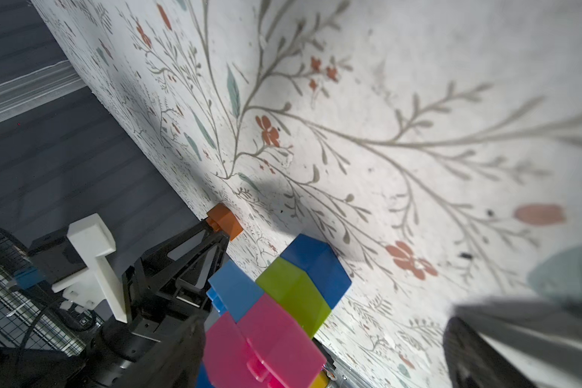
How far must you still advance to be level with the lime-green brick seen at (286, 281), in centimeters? 3.6 centimeters forward.
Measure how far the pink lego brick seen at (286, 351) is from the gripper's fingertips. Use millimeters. Around 25 millimeters to the pink lego brick seen at (286, 351).
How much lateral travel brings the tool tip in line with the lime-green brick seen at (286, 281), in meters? Probably 0.023 meters to the left.
